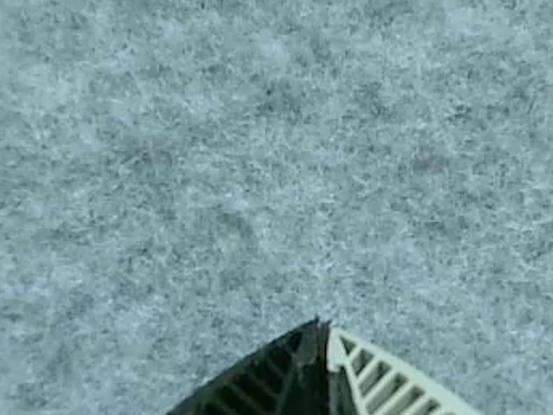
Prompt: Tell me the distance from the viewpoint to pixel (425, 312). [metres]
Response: 0.132 m

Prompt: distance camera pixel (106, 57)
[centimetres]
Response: 14.5 cm

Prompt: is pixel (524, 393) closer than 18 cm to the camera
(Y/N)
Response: Y

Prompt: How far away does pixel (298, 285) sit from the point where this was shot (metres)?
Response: 0.135 m

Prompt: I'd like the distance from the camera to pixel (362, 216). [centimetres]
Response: 13.6 cm

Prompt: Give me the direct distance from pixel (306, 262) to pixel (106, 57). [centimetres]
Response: 5.5 cm

